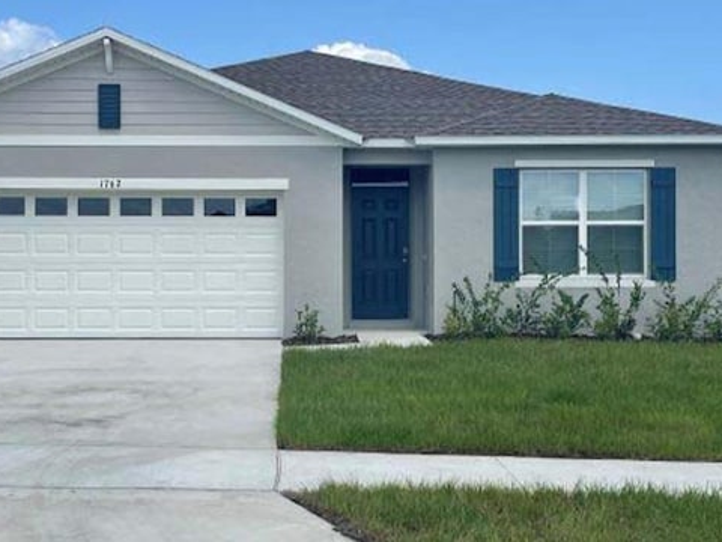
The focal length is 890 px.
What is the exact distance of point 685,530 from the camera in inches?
197

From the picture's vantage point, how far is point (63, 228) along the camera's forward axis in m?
13.4

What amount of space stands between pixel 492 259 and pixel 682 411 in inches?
241

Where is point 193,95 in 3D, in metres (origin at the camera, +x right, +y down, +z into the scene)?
(-2.57, -2.68, 13.50)

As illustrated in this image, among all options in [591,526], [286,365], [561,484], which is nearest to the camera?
[591,526]

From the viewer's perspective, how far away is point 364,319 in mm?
15278

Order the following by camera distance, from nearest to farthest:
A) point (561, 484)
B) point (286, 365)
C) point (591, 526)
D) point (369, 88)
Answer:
point (591, 526), point (561, 484), point (286, 365), point (369, 88)

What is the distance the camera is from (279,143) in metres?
13.6

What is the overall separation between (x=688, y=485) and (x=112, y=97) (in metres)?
10.3

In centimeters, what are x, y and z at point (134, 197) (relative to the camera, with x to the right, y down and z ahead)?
(-349, -113, 1356)

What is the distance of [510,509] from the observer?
17.4 feet

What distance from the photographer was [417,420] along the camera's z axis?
744cm

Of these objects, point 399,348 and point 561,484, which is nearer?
point 561,484

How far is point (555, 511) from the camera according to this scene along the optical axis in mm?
5295

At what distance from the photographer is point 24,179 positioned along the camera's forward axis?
43.2ft

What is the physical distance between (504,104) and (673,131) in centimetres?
298

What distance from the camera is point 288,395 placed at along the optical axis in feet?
28.3

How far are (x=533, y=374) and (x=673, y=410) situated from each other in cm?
190

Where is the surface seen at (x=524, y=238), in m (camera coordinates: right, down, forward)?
(2.56, -0.51, 14.11)

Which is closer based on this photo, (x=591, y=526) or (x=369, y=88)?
(x=591, y=526)

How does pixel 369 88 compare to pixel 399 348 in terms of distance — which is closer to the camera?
pixel 399 348

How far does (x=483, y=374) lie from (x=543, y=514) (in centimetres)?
452

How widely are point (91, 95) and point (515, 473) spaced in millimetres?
9680
